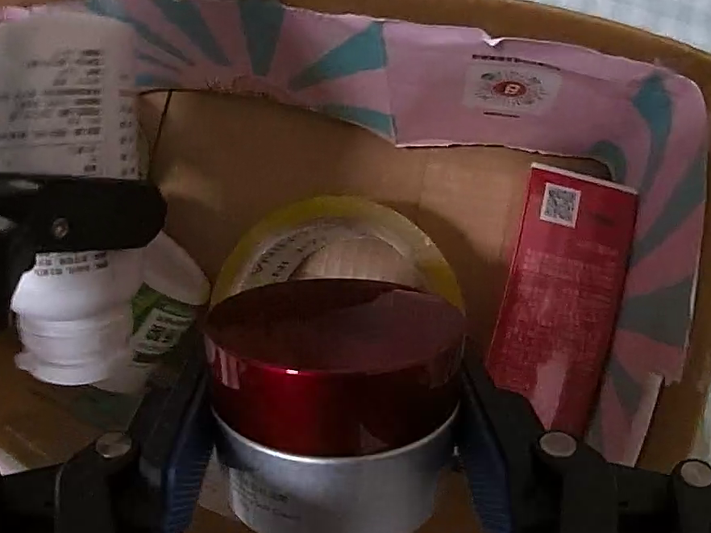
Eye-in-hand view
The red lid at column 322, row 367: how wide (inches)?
1.8 in.
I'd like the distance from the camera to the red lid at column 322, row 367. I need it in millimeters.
79 mm.
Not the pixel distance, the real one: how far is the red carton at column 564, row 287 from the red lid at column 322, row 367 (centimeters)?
9.9 cm.
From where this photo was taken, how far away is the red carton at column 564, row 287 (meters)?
0.144 m.
